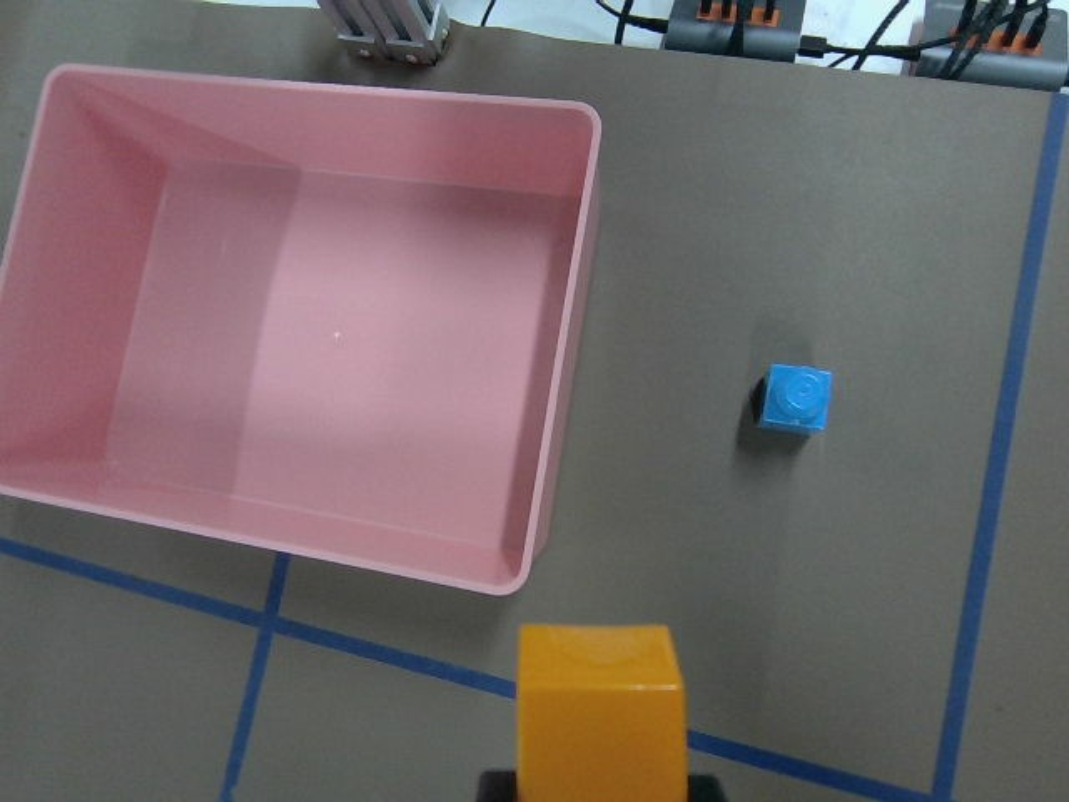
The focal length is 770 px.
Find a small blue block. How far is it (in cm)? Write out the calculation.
Pixel: (795, 401)
Endpoints: (766, 394), (829, 404)
Span in the image = √((829 - 766)² + (404 - 394)²) = 64 px
True span ≈ 3.1 cm
Depth = focal length · true span / span in the image = 770 · 3.1 / 64 = 37.3 cm
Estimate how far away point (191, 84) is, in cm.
42.8
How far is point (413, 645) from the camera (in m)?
0.463
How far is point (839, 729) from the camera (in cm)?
41.7
